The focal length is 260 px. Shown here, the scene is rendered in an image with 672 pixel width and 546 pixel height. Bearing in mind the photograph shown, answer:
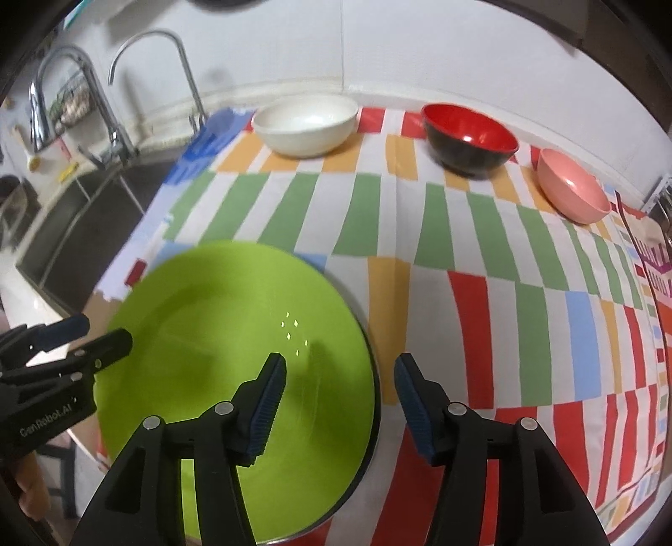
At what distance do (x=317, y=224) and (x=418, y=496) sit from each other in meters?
0.228

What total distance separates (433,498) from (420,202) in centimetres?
25.4

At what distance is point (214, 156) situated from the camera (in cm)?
30.6

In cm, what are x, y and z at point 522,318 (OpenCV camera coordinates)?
(15.3, 2.4, 17.7)

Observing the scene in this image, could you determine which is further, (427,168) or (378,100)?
(378,100)

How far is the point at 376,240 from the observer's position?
0.214 metres

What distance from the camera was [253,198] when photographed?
251 mm

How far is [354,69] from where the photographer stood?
29.7 centimetres

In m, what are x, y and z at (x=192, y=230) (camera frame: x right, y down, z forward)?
(-0.152, -0.061, 0.231)

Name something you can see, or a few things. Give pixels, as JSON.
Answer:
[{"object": "cream bowl", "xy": [307, 126]}, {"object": "smaller pink bowl", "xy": [573, 191]}, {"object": "red-and-black bowl", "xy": [471, 141]}]

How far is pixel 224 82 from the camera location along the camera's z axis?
329 millimetres

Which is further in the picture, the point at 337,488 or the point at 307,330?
the point at 307,330

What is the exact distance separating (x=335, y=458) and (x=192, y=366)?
118 millimetres

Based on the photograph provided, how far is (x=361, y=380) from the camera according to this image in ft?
0.456

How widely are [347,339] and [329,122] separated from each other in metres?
0.286

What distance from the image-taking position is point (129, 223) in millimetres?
471

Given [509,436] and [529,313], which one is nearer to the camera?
[509,436]

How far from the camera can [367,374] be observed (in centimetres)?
14.0
